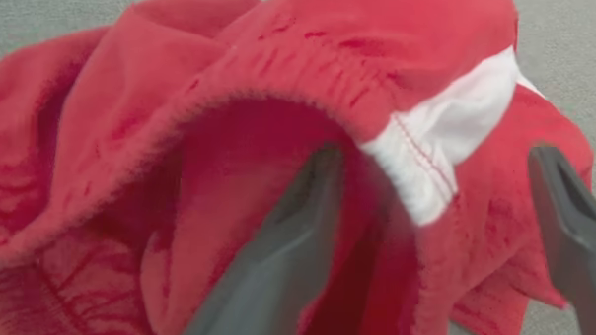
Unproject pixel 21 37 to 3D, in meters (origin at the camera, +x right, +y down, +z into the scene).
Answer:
(-0.114, -0.055, 0.229)

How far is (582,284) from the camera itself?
7.2 cm

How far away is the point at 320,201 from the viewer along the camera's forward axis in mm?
91

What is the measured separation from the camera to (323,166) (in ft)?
0.32

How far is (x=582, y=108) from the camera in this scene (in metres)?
0.30

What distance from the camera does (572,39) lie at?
387mm

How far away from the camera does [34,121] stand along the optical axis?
146mm

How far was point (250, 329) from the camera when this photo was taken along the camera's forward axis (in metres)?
0.07

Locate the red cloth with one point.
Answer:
[380,26]

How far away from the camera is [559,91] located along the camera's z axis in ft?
1.02

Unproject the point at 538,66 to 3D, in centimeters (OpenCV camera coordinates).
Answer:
(17.7, -7.5, 32.5)
